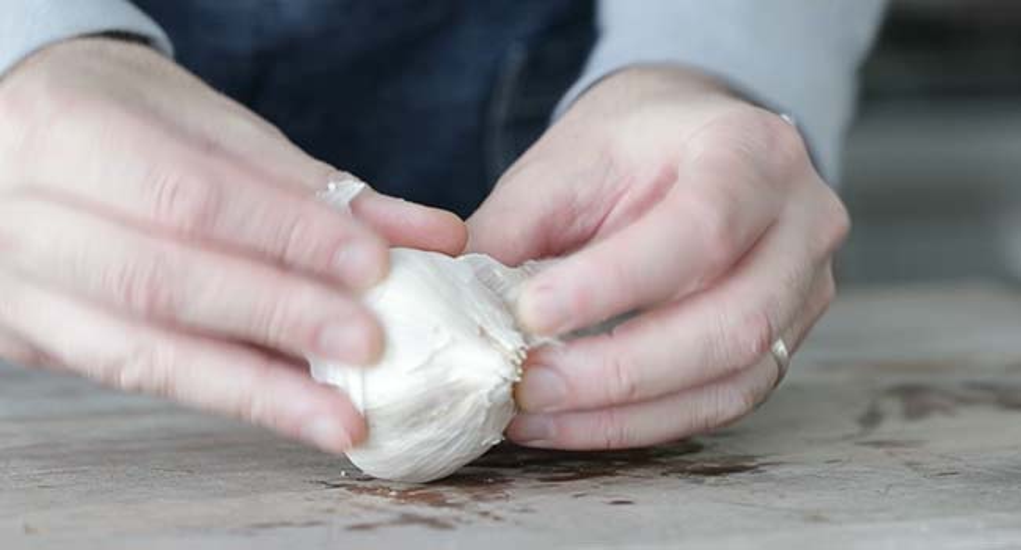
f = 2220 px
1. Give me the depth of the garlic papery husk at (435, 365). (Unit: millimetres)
543 mm
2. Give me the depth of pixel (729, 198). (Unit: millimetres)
566 mm
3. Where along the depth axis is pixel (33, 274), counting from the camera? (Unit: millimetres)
550 mm
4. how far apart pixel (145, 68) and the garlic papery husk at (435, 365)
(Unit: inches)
4.3 in
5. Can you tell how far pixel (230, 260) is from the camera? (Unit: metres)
0.528 m
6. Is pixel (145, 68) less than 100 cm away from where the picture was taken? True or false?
true
